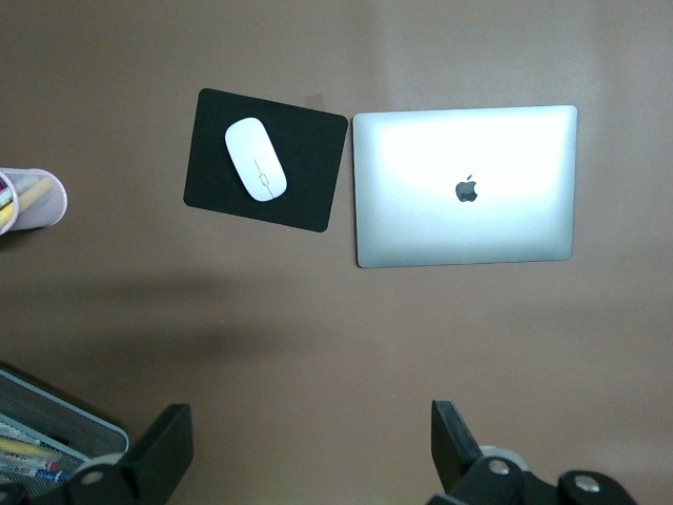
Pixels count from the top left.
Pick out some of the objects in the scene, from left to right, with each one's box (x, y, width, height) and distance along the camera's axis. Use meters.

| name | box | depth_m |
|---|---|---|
| yellow marker | [0, 177, 53, 51] | 0.543 |
| white pen cup | [0, 167, 67, 68] | 0.514 |
| black mesh basket | [0, 368, 128, 129] | 0.557 |
| black mouse pad | [184, 88, 164, 143] | 0.558 |
| white computer mouse | [225, 117, 62, 85] | 0.537 |
| silver laptop | [353, 105, 224, 162] | 0.559 |

